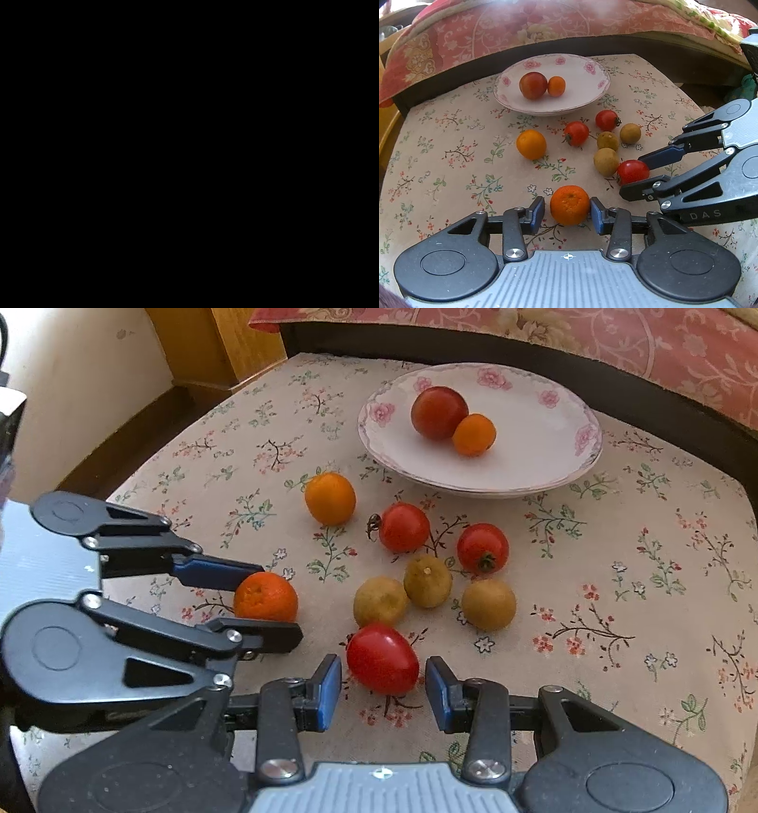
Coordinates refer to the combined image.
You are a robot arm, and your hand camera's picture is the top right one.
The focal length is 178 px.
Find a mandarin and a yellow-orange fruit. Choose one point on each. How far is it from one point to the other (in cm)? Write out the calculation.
Mandarin: pixel (570, 205), depth ~ 13.5 cm
Yellow-orange fruit: pixel (531, 143), depth ~ 18.3 cm
Offset across the image ~ 6.5 cm
Depth offset = 18.3 - 13.5 = 4.8 cm
Total distance = sqrt(offset across the image**2 + depth offset**2) = sqrt(6.5**2 + 4.8**2) = 8.1 cm
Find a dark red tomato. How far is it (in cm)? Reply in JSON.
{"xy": [533, 85], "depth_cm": 23.2}
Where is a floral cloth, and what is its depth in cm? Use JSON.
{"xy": [450, 154], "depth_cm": 20.6}
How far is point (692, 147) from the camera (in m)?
0.139
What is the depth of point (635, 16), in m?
0.294
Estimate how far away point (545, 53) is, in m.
0.324
